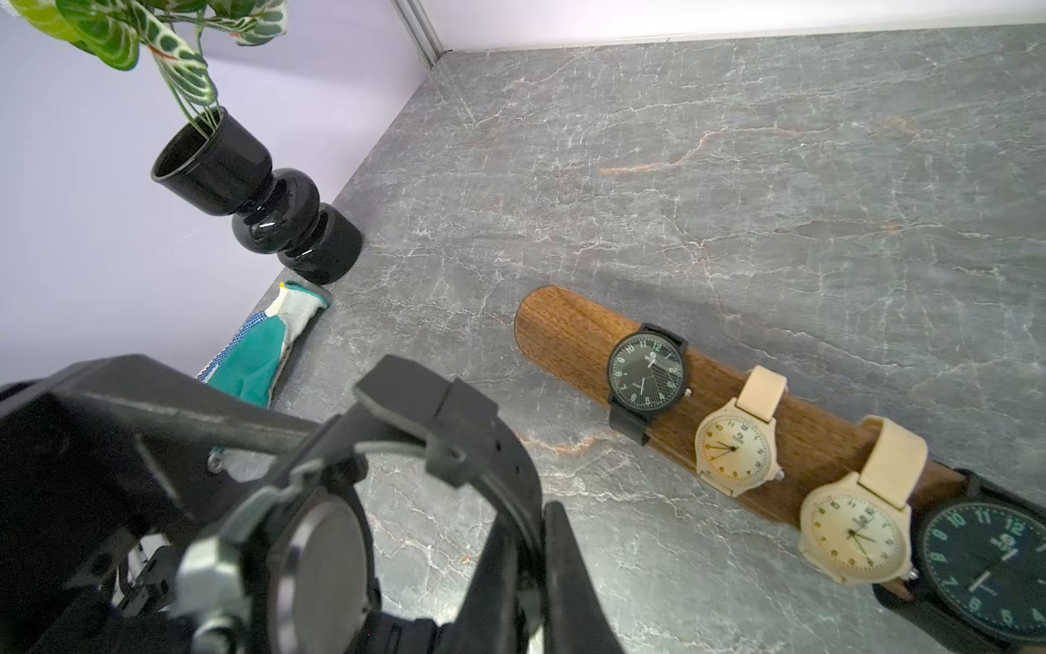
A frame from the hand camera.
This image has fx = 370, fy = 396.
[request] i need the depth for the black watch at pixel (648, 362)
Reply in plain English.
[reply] Maybe 7.6 inches.
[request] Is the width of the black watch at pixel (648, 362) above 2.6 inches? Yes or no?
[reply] no
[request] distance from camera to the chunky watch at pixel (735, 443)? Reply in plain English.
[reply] Around 6.4 inches.
